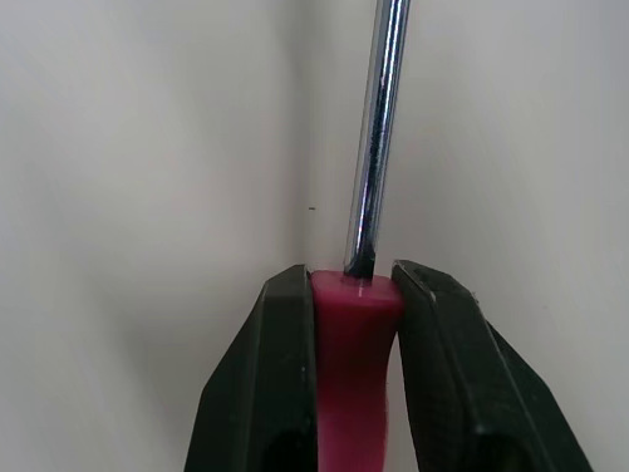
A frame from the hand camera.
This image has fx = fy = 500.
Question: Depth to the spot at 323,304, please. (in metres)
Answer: 0.085 metres.

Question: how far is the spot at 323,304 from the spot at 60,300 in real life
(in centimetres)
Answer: 6.0 centimetres.

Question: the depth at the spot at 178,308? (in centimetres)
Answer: 10.9 centimetres.

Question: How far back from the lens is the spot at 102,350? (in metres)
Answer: 0.107 metres.

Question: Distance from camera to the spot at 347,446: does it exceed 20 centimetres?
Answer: No.

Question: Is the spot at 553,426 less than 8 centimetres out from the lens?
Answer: Yes.

